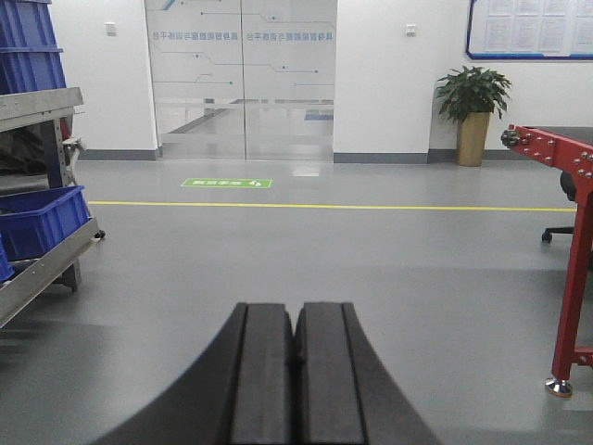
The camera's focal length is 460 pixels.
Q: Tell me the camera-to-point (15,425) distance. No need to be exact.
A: around 4 ft
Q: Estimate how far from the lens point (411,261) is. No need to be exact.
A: around 8 ft
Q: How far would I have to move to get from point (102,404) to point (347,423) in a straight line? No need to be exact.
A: around 5 ft
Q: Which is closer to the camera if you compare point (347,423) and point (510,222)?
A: point (347,423)
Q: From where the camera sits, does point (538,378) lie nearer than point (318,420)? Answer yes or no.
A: no
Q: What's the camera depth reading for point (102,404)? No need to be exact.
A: around 5 ft
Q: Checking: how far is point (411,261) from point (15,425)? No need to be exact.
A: around 6 ft
